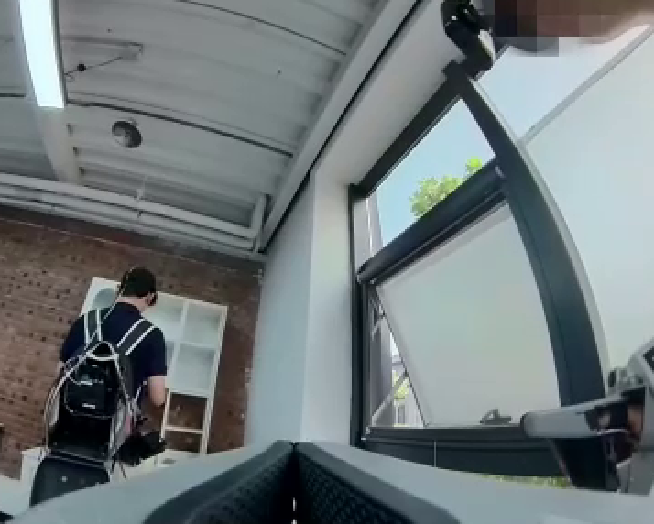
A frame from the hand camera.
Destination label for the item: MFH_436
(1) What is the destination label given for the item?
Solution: The destination label for the item is MFH_436.
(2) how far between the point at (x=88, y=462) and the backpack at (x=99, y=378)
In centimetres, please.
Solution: 33.0
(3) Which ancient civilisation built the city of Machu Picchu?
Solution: The Inca civilisation
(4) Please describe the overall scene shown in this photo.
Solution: The photo shows an indoor room viewed from a low angle, with a white ceiling crossed by pipes and a brick wall in the background. A person wearing equipment on their back stands facing away from the camera, near a white shelving unit. On the right, a large dark-framed window lets in daylight.
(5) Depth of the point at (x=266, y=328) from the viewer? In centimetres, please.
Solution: 192.1
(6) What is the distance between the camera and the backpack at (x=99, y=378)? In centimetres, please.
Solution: 77.6
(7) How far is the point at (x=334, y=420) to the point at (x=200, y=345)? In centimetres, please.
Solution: 111.3
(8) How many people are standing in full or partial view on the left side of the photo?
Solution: One person
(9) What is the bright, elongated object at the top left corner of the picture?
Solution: A ceiling light
